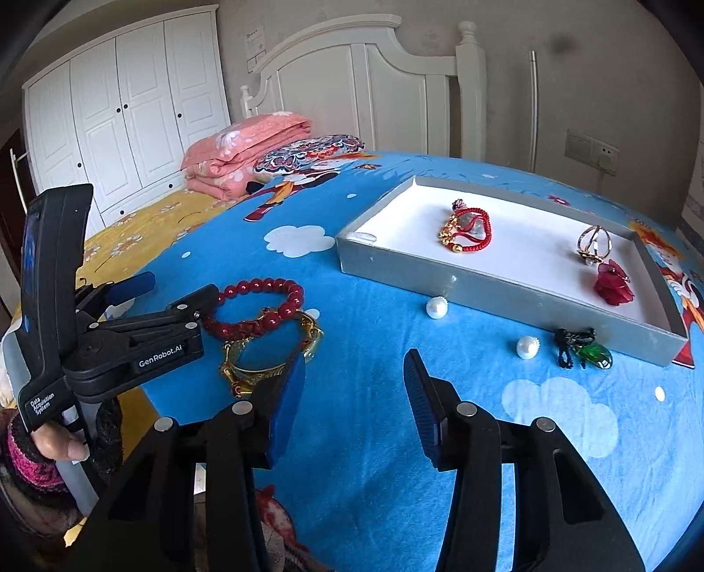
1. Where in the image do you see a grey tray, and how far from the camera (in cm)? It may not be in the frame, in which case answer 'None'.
column 483, row 286, 15 cm
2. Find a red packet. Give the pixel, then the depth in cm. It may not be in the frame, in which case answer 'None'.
None
